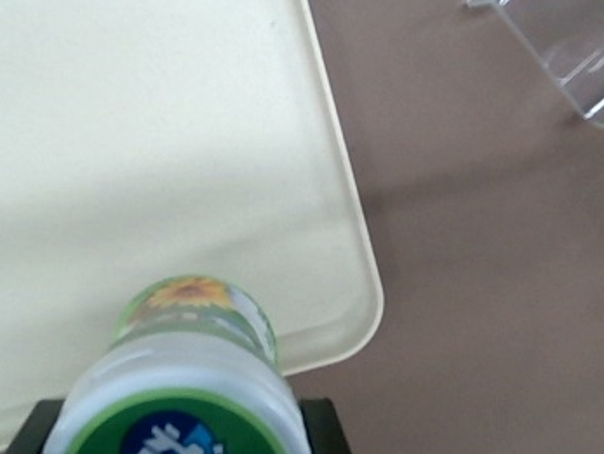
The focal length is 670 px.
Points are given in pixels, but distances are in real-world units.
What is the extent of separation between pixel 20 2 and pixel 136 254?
0.463 feet

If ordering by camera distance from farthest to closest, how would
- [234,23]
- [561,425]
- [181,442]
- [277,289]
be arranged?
[561,425] → [277,289] → [234,23] → [181,442]

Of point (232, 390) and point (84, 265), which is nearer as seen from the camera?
point (232, 390)

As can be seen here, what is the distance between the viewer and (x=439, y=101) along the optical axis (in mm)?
351

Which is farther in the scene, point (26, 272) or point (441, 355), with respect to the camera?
point (441, 355)

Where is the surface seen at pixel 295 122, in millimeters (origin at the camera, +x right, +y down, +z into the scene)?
(-4, -54, 343)

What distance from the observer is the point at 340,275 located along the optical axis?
365 mm

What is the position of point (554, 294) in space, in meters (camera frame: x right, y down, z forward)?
(0.137, 0.037, 0.383)

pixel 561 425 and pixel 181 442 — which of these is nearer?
pixel 181 442

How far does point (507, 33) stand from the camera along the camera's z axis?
34.7cm

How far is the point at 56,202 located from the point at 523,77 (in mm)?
250

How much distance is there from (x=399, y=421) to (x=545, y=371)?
8.6 cm

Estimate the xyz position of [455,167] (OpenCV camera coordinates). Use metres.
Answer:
(0.079, -0.031, 0.361)

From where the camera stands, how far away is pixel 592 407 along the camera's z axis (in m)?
0.402

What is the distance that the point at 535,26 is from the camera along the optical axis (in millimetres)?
347

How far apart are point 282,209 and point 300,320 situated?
2.46 inches

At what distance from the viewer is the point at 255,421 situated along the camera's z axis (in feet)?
0.410

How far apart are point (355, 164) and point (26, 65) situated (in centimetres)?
17.6

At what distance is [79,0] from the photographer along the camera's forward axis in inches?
12.49

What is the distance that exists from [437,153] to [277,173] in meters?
0.084

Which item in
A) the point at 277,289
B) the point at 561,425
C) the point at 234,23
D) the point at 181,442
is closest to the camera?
the point at 181,442

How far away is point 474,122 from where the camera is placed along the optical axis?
1.168 ft

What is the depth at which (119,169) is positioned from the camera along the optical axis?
1.113 ft
